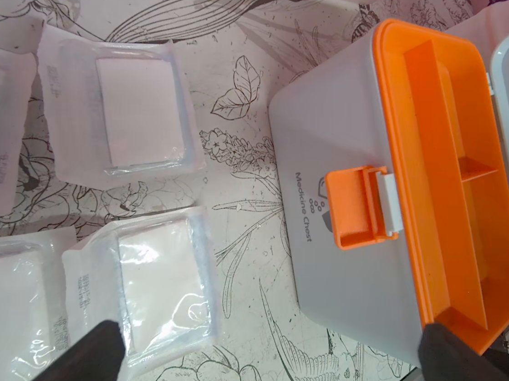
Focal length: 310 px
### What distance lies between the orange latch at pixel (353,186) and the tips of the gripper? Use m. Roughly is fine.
Approx. 0.12 m.

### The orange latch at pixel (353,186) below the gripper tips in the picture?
No.

